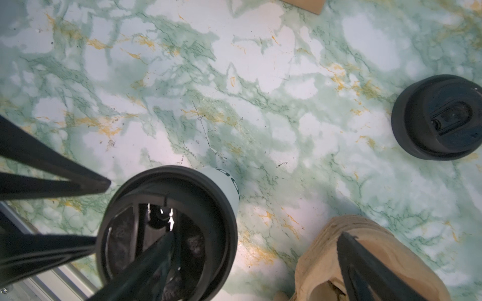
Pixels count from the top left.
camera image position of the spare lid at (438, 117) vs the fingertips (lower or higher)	higher
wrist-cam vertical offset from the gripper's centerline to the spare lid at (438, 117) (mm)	up: 34
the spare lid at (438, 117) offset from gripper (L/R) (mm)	right: 199
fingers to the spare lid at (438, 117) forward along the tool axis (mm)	113
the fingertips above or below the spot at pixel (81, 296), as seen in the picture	above
